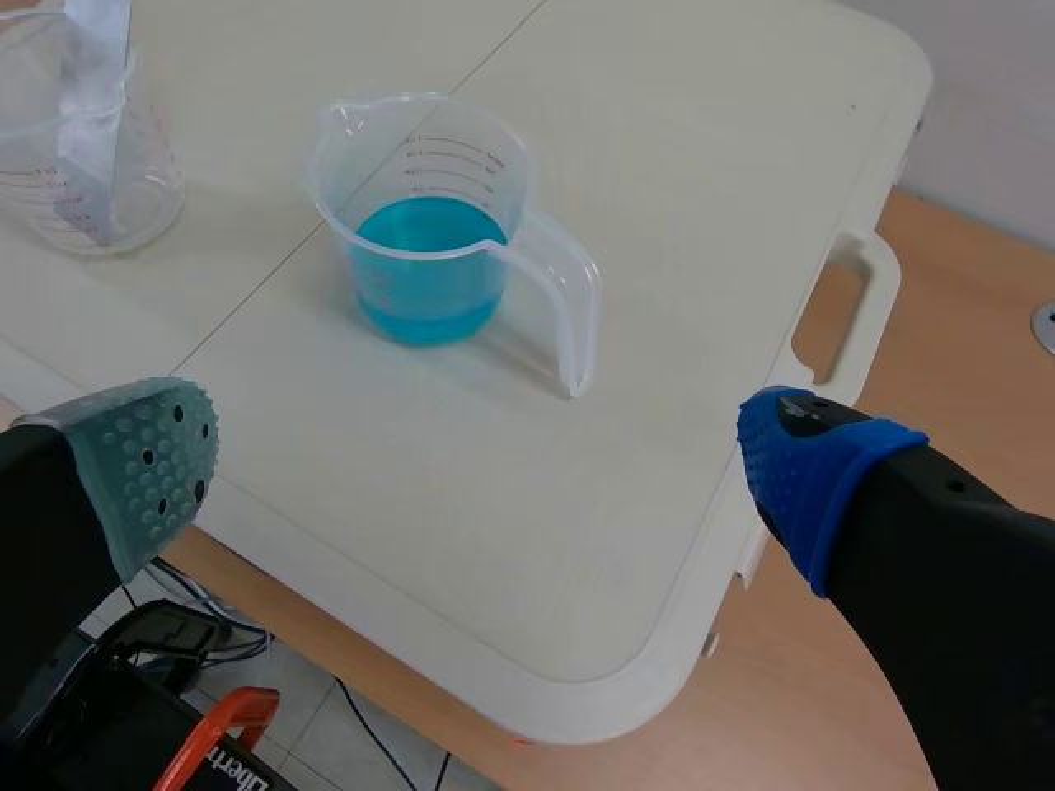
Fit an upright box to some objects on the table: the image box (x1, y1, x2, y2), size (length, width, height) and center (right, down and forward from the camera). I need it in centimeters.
clear plastic measuring cup: [312, 94, 600, 397], [13.3, 8.7, 8.1], [-3.5, -5.9, 29.5] cm

